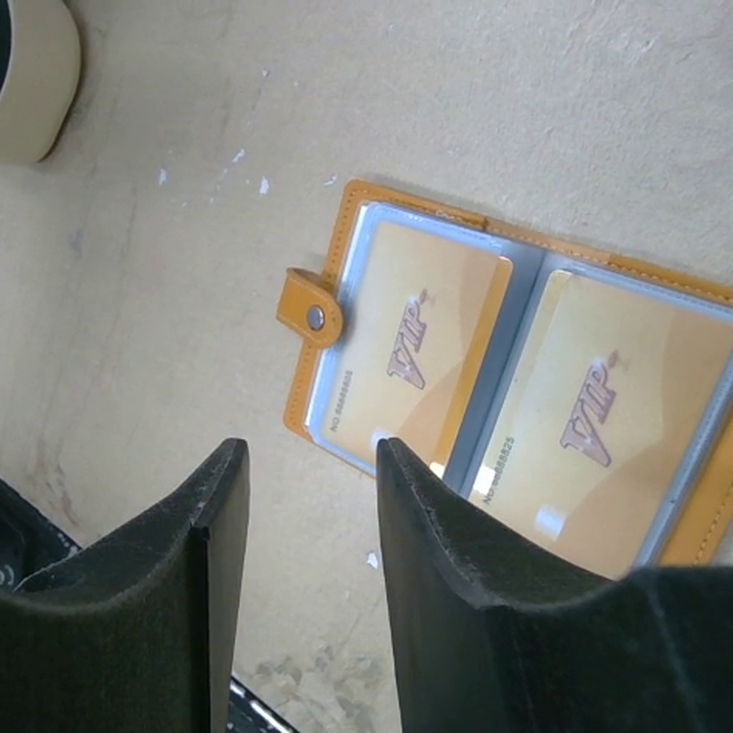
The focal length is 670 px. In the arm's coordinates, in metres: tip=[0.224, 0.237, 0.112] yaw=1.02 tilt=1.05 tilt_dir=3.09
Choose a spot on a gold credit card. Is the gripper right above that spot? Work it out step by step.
Gold credit card: at (627, 351)
Going straight down, the gripper lands at: (493, 423)
Gap right in the image ≈ 0.042 m
Gap up in the image ≈ 0.022 m
Image right, in the arm's axes = (cos(yaw), sin(yaw)) = (cos(1.02), sin(1.02)) = (0.523, 0.852)
Image up, in the arm's axes = (-sin(yaw), cos(yaw)) = (-0.852, 0.523)
Move = gap right * image right + gap up * image up = 0.042 * (0.523, 0.852) + 0.022 * (-0.852, 0.523) = (0.003, 0.047) m
New position = tip + move = (0.224, 0.237) + (0.003, 0.047) = (0.227, 0.284) m
Length of the move = sqrt(0.003^2 + 0.047^2) = 0.047 m
Lined up (within 0.02 m)? 0.047 >= 0.02, so no
